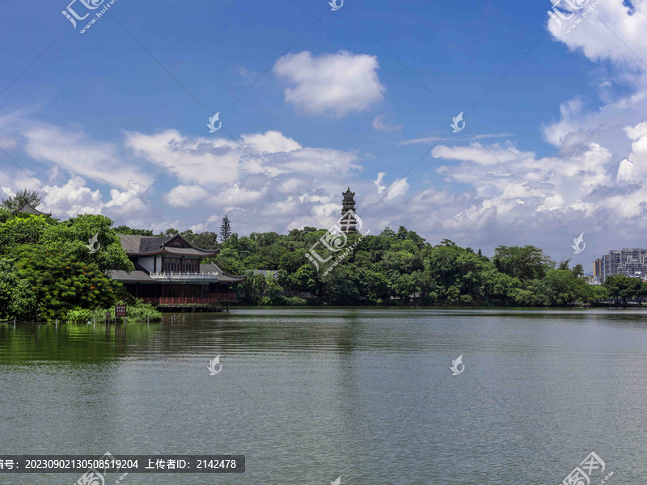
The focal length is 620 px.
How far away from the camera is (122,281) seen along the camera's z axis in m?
53.5

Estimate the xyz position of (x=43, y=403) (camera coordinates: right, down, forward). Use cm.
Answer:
(-600, 346, 1343)

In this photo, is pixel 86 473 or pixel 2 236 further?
pixel 2 236

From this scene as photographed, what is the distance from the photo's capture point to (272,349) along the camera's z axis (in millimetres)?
24206

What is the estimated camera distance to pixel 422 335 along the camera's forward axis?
32.2 m

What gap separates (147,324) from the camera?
39790 mm

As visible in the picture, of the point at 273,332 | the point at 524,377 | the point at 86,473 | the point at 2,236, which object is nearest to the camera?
the point at 86,473

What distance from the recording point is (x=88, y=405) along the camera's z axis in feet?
43.7

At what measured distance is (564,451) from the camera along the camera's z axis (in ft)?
34.6

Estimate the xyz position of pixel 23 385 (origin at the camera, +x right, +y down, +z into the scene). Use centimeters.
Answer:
(-733, 351, 1535)

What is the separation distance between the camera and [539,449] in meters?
10.7

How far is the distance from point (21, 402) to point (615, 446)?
39.3 ft

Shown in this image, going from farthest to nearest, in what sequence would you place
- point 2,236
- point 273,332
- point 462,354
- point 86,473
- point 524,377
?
point 2,236
point 273,332
point 462,354
point 524,377
point 86,473

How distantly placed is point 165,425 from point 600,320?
46.1 m

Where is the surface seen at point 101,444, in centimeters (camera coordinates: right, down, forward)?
(-376, 343, 1059)

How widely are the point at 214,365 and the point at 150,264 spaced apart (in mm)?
39851

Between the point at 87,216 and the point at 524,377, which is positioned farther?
the point at 87,216

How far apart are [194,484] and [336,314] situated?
49.9m

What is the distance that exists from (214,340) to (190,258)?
3384 cm

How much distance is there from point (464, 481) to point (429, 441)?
6.08 feet

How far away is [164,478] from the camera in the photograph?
30.5 ft

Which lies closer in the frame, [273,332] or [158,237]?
[273,332]

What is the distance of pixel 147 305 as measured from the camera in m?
49.4
